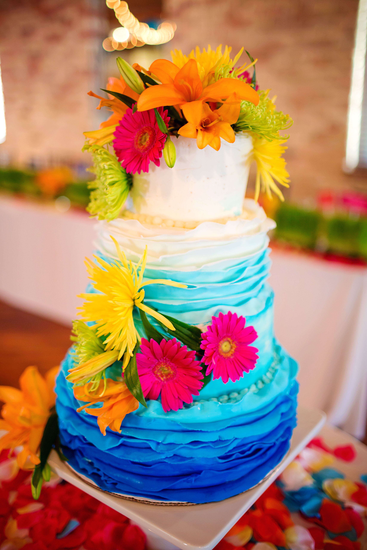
| the tiered wedding cake at pixel 211,299 major axis length (centimetres) | 57.5 |
| width of the flower arrangement on cake at pixel 183,113 in scene (centimetres) | 24.0 |
| the white top tier at pixel 195,182 tip-to-tip length (centimetres) | 16.7 |
| longest side of the ruffled fondant layer at pixel 185,443 (centimetres) | 29.4 |
